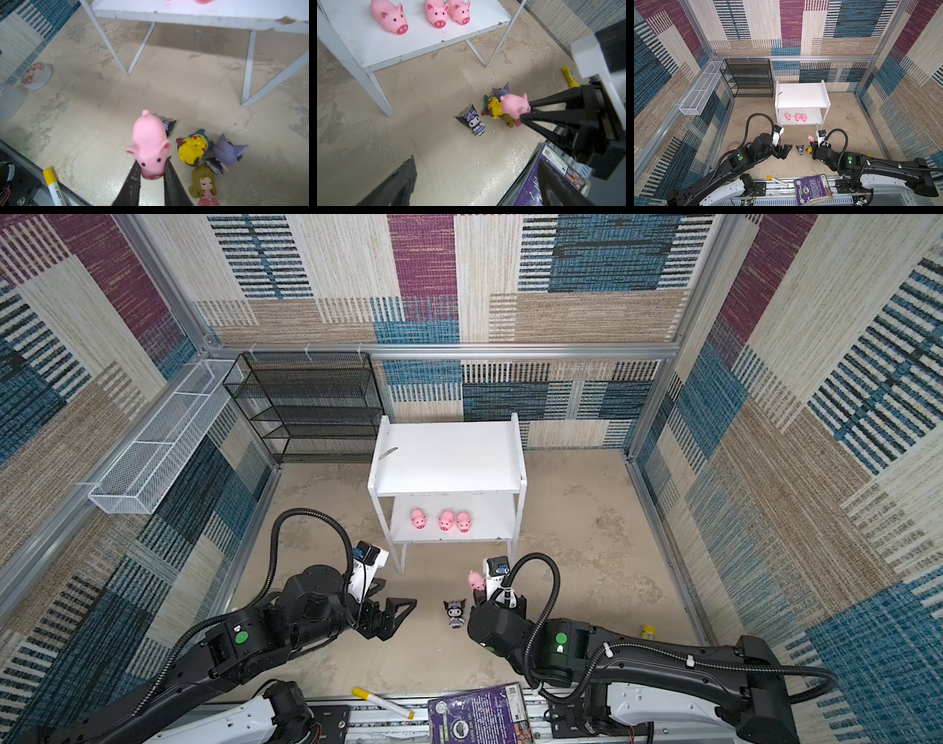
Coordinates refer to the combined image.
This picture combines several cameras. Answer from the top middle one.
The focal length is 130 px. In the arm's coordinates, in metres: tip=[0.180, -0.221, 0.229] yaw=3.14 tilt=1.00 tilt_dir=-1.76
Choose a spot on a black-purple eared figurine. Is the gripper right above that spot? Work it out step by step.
Black-purple eared figurine: pixel (473, 121)
Where the gripper would land: (446, 170)
Gap right in the image ≈ 0.047 m
Gap up in the image ≈ 0.093 m
Image right, in the arm's axes = (cos(yaw), sin(yaw)) = (cos(3.14), sin(3.14)) = (-1.000, 0.002)
Image up, in the arm's axes = (-sin(yaw), cos(yaw)) = (-0.002, -1.000)
Move = gap right × image right + gap up × image up = 0.047 × (-1.000, 0.002) + 0.093 × (-0.002, -1.000) = (-0.047, -0.093) m
New position = tip + move = (0.180, -0.221) + (-0.047, -0.093) = (0.133, -0.314) m
Distance to move = √((-0.047)² + (-0.093)²) = 0.104 m
Lined up (within 0.02 m)? 0.104 ≥ 0.02, so no
